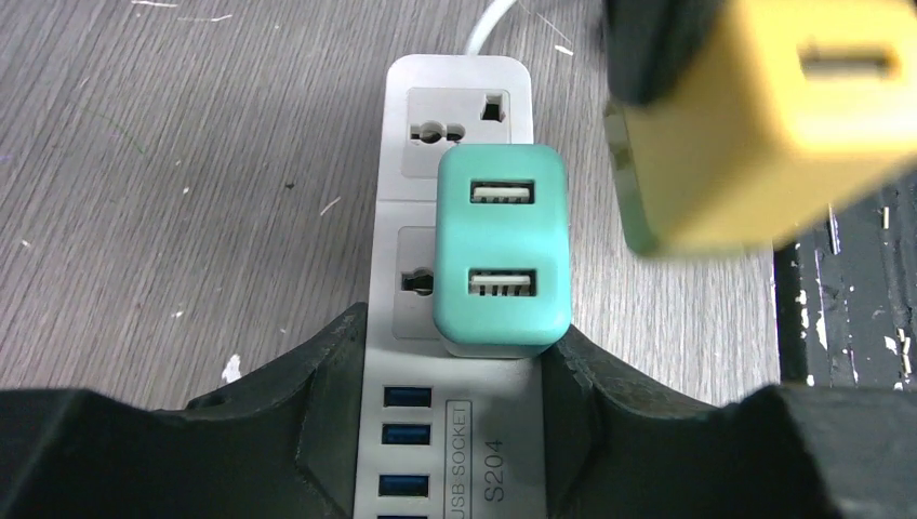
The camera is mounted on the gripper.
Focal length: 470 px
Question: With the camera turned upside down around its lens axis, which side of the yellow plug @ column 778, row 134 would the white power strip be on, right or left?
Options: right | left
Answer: right

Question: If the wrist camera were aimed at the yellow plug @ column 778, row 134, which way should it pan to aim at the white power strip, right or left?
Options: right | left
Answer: left

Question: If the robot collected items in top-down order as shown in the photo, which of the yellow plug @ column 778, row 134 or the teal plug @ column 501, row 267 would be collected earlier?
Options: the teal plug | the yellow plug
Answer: the yellow plug

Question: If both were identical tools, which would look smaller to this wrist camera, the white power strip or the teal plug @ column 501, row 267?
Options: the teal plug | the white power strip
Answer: the white power strip

